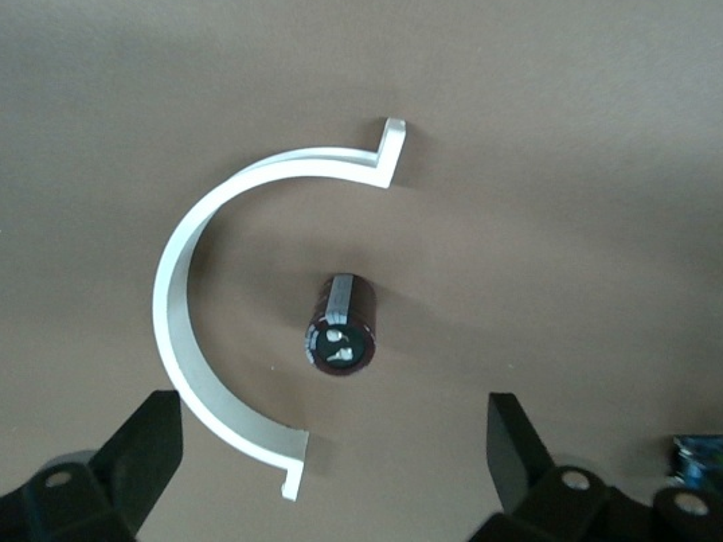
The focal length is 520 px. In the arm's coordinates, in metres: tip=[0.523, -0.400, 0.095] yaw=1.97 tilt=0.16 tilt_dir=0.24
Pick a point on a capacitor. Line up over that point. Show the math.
Capacitor: pixel (343, 324)
Where the gripper would land: (345, 344)
Error right in the image ≈ -0.001 m
Error up in the image ≈ 0.009 m
Image right, in the arm's axes = (cos(yaw), sin(yaw)) = (cos(1.97), sin(1.97)) = (-0.389, 0.921)
Image up, in the arm's axes = (-sin(yaw), cos(yaw)) = (-0.921, -0.389)
Move = error right × image right + error up × image up = -0.001 × (-0.389, 0.921) + 0.009 × (-0.921, -0.389) = (-0.008, -0.004) m
Goal = tip + move = (0.523, -0.400) + (-0.008, -0.004) = (0.515, -0.404) m
Length of the move = √((-0.008)² + (-0.004)²) = 0.009 m
Lined up before moving (within 0.02 m)? 0.009 < 0.02, so yes
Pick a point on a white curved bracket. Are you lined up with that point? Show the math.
White curved bracket: pixel (172, 305)
Where the gripper would land: (345, 344)
Error right in the image ≈ -0.084 m
Error up in the image ≈ 0.005 m
Image right, in the arm's axes = (cos(yaw), sin(yaw)) = (cos(1.97), sin(1.97)) = (-0.389, 0.921)
Image up, in the arm's axes = (-sin(yaw), cos(yaw)) = (-0.921, -0.389)
Move = error right × image right + error up × image up = -0.084 × (-0.389, 0.921) + 0.005 × (-0.921, -0.389) = (0.028, -0.079) m
Goal = tip + move = (0.523, -0.400) + (0.028, -0.079) = (0.551, -0.479) m
Length of the move = √(0.028² + (-0.079)²) = 0.084 m
Lined up (within 0.02 m)? 0.084 ≥ 0.02, so no
